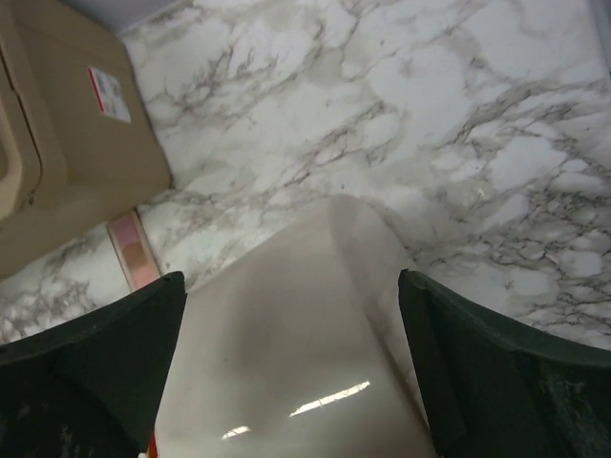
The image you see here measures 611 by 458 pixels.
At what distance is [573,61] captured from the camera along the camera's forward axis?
299mm

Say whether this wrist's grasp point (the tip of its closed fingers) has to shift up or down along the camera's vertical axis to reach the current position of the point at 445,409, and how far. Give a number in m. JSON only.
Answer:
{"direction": "down", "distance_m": 0.031}

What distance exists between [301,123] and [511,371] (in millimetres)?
343

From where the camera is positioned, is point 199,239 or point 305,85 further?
point 199,239

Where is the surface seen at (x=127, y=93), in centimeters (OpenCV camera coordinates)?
(-20.4, -15.6, 41.7)

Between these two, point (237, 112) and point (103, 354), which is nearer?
point (103, 354)

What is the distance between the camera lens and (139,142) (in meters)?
0.402

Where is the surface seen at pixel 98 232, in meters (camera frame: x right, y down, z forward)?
(-0.273, 0.001, 0.483)

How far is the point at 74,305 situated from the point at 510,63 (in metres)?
0.580

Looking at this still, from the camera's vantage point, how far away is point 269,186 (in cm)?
39.7

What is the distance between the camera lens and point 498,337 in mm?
80

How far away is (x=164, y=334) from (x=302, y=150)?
0.285 metres

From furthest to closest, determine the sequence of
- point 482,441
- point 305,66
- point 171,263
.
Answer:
point 171,263 → point 305,66 → point 482,441

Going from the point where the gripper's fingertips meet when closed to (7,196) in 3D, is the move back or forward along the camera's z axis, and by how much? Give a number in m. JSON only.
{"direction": "forward", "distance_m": 0.110}

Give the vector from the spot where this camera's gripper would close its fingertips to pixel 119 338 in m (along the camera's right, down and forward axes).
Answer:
(-0.043, 0.008, -0.053)

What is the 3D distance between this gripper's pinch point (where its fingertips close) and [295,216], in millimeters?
243

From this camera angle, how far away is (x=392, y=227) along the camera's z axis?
1.165 feet

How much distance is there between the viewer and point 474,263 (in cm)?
33.2

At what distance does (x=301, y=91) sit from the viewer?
14.93 inches

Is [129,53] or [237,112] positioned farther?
[129,53]

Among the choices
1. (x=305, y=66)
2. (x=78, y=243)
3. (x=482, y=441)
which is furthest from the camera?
(x=78, y=243)

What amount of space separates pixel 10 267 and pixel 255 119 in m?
0.390

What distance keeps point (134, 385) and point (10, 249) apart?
41.9 centimetres

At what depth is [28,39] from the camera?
30.7cm

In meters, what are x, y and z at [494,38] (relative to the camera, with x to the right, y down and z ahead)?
(0.159, -0.166, 0.318)

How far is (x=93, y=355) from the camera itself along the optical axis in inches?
3.33

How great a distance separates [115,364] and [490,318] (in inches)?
3.76
